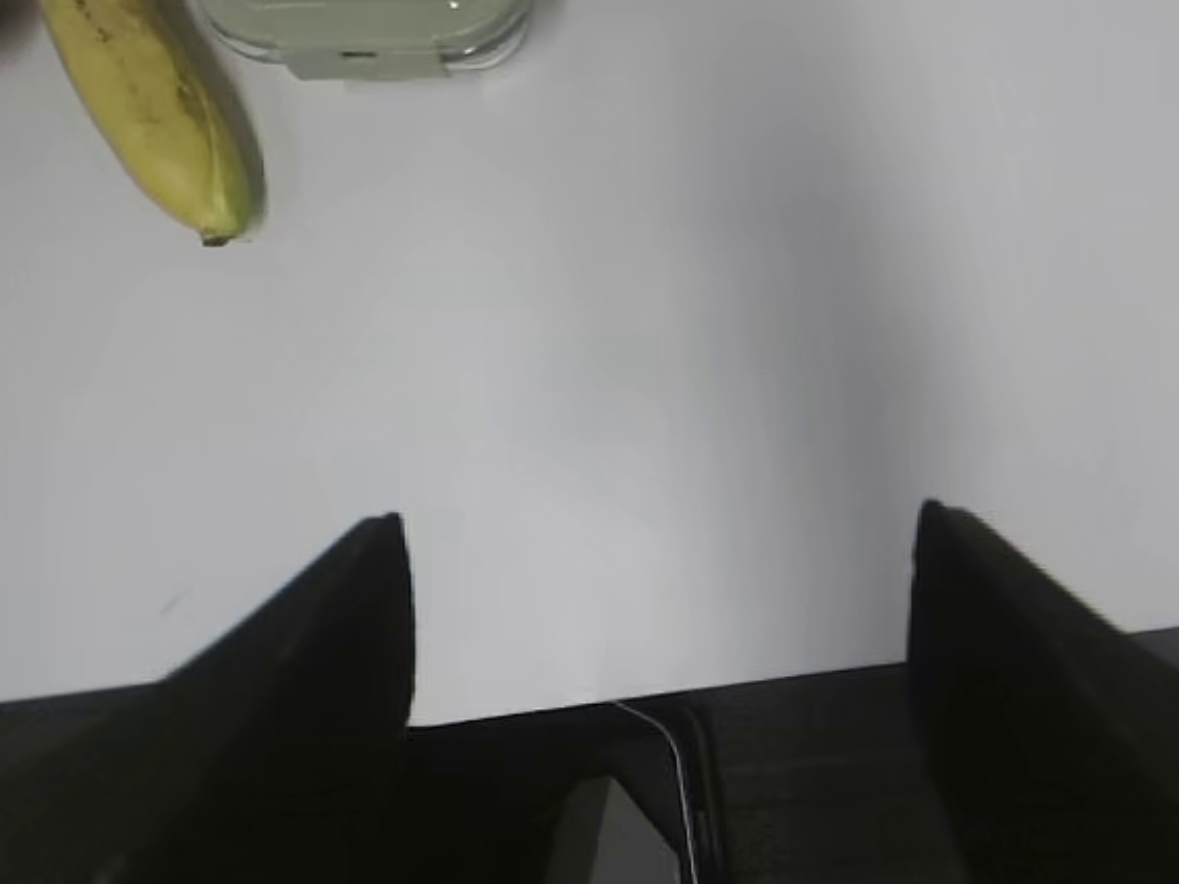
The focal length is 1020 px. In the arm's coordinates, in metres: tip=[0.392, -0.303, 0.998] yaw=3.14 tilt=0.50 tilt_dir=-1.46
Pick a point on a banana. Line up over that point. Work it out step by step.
Banana: pixel (135, 67)
Going straight down, the gripper lands at: (688, 493)
Offset right in the picture ≈ -0.170 m
Offset up in the picture ≈ 0.135 m
Picture right, in the arm's axes = (cos(yaw), sin(yaw)) = (cos(3.14), sin(3.14)) = (-1.000, 0.002)
Picture up, in the arm's axes = (-sin(yaw), cos(yaw)) = (-0.002, -1.000)
Move = offset right × picture right + offset up × picture up = -0.170 × (-1.000, 0.002) + 0.135 × (-0.002, -1.000) = (0.170, -0.135) m
Target = tip + move = (0.392, -0.303) + (0.170, -0.135) = (0.562, -0.438) m
Length of the move = √(0.170² + (-0.135)²) = 0.217 m
Lined up already (within 0.02 m)? 0.217 ≥ 0.02, so no
